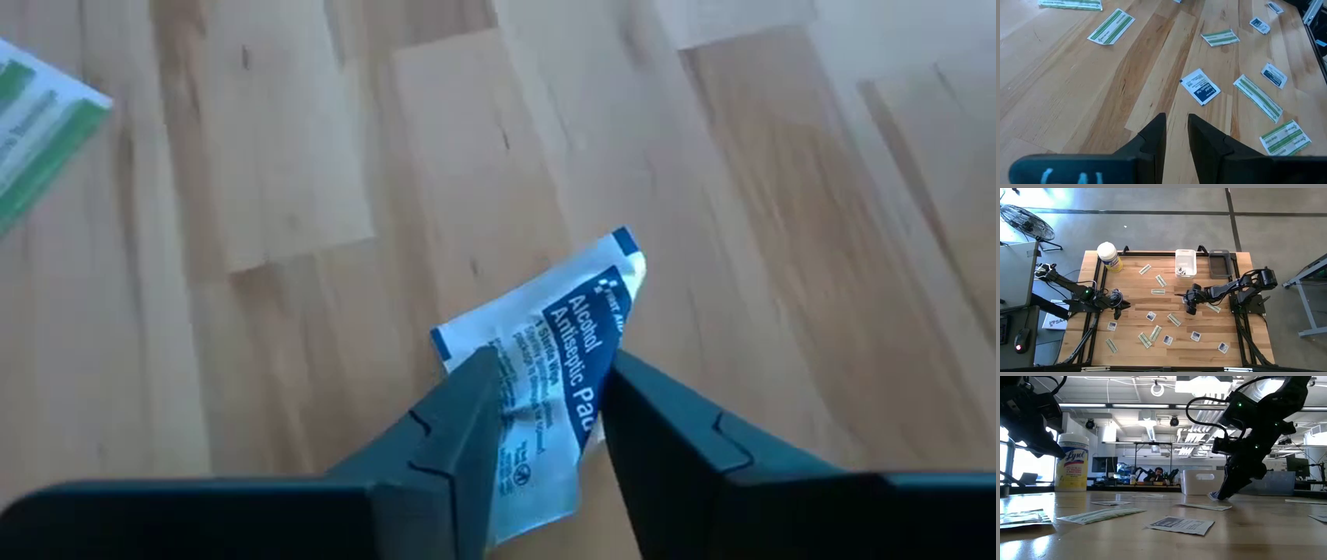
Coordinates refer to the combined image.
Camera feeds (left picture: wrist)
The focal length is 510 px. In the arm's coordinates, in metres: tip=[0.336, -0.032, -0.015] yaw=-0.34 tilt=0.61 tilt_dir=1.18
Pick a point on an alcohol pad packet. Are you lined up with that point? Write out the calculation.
Alcohol pad packet: at (543, 361)
Where the gripper would land if lowered straight down: (556, 367)
Error right in the image ≈ -0.004 m
Error up in the image ≈ 0.000 m
Image right, in the arm's axes = (cos(yaw), sin(yaw)) = (cos(-0.34), sin(-0.34)) = (0.943, -0.333)
Image up, in the arm's axes = (-sin(yaw), cos(yaw)) = (0.333, 0.943)
Move = error right × image right + error up × image up = -0.004 × (0.943, -0.333) + 0.000 × (0.333, 0.943) = (-0.004, 0.001) m
Goal = tip + move = (0.336, -0.032) + (-0.004, 0.001) = (0.332, -0.031) m
Length of the move = √((-0.004)² + 0.001²) = 0.004 m
Lined up (within 0.02 m)? 0.004 < 0.02, so yes
